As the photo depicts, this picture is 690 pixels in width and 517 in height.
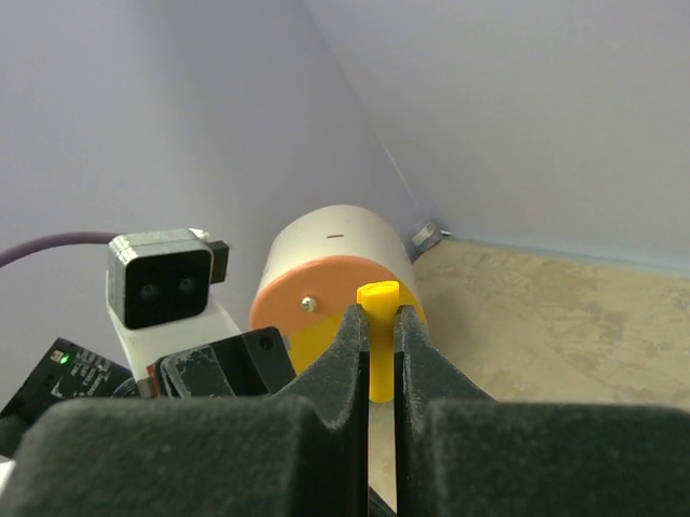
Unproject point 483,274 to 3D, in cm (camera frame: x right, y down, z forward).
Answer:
(23.9, 2.7, 78.6)

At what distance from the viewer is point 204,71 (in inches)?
28.57

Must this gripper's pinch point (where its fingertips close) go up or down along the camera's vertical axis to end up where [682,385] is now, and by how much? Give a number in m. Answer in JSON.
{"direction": "down", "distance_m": 0.117}

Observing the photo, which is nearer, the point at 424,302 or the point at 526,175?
the point at 526,175

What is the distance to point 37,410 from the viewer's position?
25.1 centimetres

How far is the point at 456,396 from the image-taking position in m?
0.077

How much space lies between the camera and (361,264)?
0.581m

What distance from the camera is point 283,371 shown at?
23.3 cm

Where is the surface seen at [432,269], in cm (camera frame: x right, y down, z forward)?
(16.9, 2.2, 88.2)

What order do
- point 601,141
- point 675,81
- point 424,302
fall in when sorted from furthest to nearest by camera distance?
point 424,302 > point 601,141 > point 675,81

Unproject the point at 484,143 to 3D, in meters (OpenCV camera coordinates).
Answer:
(0.215, -0.176, 0.700)

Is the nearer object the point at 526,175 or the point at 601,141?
the point at 601,141

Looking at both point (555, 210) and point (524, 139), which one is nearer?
point (524, 139)

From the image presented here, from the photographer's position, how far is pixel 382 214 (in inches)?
36.75

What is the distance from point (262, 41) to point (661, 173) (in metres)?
0.615

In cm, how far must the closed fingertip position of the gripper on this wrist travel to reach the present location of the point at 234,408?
11.6

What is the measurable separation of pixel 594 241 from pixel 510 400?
282 millimetres

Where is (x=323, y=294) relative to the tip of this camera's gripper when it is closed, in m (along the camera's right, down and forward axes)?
(-0.038, 0.028, 0.449)

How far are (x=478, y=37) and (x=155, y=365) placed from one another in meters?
0.551

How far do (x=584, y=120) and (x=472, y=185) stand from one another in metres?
0.260

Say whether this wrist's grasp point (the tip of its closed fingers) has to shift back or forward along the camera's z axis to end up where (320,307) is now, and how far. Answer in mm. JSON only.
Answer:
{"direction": "forward", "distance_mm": 458}

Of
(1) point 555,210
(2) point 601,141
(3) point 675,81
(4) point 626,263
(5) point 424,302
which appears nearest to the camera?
(3) point 675,81

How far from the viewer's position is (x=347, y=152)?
874mm

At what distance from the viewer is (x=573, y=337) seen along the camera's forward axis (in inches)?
22.99

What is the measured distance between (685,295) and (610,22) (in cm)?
33.6

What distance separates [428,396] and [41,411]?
9.86 inches

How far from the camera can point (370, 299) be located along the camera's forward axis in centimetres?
13.3
